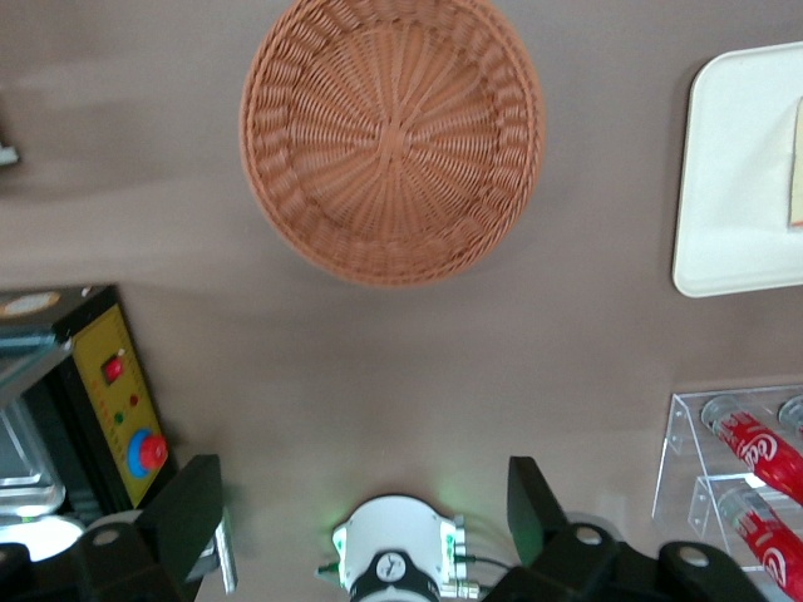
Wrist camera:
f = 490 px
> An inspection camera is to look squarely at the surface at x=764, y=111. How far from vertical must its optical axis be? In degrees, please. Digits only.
0
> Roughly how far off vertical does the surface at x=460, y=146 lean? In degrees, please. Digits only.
89
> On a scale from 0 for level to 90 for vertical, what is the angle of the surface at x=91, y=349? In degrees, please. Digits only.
88
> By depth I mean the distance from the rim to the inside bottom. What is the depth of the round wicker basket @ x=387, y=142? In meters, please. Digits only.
0.045
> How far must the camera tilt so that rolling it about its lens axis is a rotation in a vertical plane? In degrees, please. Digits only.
67
